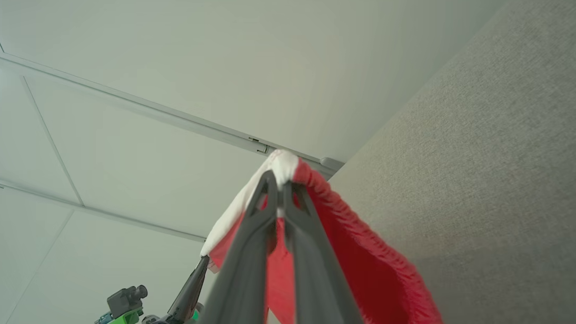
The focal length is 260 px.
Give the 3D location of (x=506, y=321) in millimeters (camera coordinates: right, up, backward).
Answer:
(134, -98, -163)

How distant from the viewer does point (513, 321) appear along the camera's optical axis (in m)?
0.159

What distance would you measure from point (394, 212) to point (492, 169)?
104mm

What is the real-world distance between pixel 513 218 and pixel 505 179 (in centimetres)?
2.9

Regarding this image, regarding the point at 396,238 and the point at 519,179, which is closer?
the point at 519,179

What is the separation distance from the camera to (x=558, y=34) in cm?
18.5

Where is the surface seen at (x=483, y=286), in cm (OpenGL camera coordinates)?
(13.2, -8.5, -18.1)

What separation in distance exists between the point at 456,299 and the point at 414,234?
63 millimetres

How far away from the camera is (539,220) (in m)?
0.164

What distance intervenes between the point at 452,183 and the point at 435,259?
0.215 ft

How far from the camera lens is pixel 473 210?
206 millimetres

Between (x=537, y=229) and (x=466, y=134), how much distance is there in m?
0.096

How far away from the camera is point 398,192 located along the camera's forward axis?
28.9cm

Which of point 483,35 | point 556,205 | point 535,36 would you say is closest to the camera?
point 556,205

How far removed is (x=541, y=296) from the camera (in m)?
0.151

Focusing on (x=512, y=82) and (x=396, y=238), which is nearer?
(x=512, y=82)

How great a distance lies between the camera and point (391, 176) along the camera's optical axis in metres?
0.310

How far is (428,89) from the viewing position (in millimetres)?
302

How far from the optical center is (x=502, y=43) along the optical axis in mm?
229

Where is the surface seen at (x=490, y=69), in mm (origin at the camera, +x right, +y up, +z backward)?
(178, 82, -232)

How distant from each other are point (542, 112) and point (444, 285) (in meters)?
0.143

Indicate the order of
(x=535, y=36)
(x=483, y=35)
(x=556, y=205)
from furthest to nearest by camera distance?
1. (x=483, y=35)
2. (x=535, y=36)
3. (x=556, y=205)

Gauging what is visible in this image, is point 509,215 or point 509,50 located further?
point 509,50
